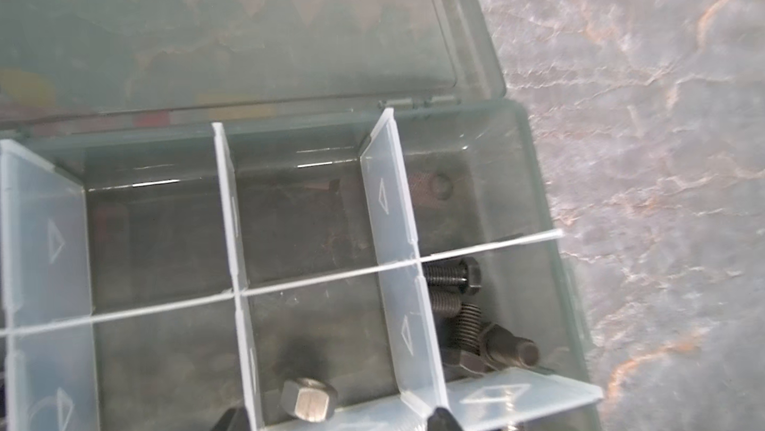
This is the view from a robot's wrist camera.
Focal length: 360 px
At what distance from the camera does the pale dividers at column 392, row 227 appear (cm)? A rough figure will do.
17 centimeters.
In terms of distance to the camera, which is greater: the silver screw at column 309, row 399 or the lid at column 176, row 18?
The lid.
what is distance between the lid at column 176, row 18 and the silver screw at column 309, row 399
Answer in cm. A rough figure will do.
21 centimeters.
